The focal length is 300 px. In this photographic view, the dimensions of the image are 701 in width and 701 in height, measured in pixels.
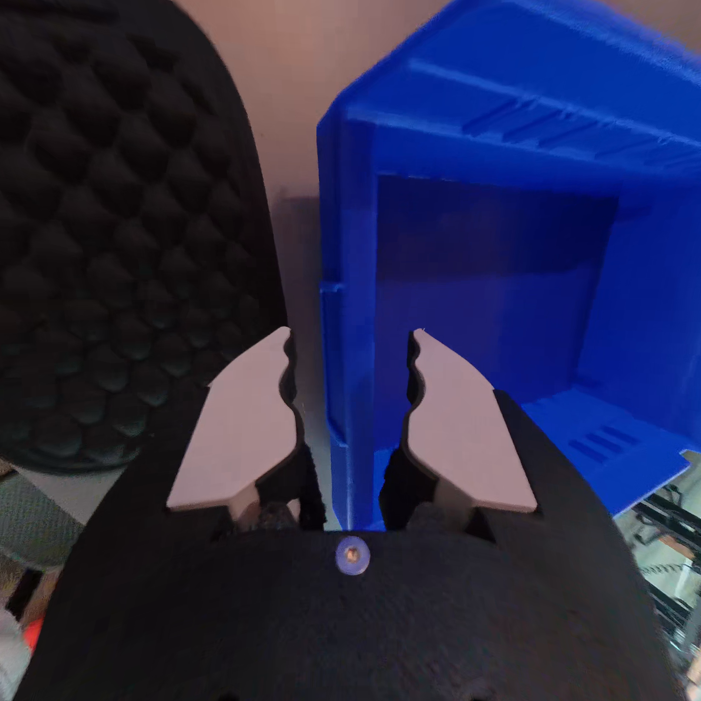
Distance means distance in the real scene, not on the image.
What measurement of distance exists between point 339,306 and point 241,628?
99mm

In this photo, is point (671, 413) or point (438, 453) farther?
point (671, 413)

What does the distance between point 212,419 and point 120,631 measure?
0.044 metres

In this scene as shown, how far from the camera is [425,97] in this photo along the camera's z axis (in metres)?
0.097

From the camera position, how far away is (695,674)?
2278 mm

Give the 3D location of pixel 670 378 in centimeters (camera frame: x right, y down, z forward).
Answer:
(26.7, 2.4, 24.6)

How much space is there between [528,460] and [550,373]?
0.267 m

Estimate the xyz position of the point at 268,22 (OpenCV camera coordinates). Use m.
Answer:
(-0.034, -0.137, 0.125)

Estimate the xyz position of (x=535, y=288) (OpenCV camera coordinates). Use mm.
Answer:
(152, -50, 242)

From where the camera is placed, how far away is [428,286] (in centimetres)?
19.8

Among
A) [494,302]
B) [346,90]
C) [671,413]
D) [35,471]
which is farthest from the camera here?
[671,413]

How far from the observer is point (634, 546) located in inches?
118.14

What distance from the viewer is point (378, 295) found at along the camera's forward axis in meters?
0.184

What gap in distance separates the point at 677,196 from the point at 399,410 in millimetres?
272

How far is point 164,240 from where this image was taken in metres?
0.116

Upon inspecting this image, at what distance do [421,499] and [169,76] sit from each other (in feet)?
0.514

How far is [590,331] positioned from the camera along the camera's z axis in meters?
0.290

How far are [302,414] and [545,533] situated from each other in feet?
0.480

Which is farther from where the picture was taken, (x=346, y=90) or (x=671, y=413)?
(x=671, y=413)

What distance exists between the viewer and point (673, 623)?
2.519 metres

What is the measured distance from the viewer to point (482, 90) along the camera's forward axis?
94 mm

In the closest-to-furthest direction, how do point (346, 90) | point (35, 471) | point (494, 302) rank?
1. point (346, 90)
2. point (35, 471)
3. point (494, 302)
